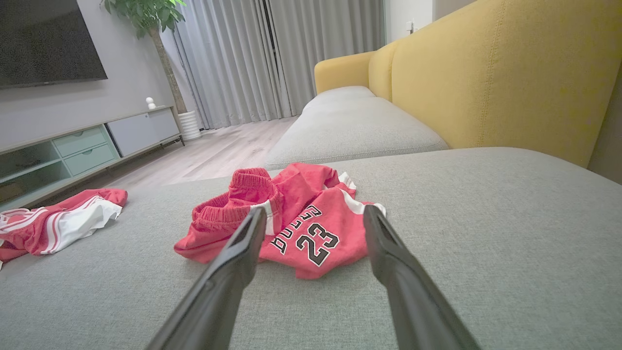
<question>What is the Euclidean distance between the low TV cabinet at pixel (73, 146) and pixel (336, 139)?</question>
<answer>7.1 feet</answer>
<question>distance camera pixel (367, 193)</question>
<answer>1.1 feet</answer>
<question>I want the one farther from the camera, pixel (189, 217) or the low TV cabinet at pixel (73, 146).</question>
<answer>the low TV cabinet at pixel (73, 146)</answer>
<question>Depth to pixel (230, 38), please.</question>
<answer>11.1 feet</answer>
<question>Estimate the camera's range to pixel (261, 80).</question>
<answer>11.9 feet</answer>
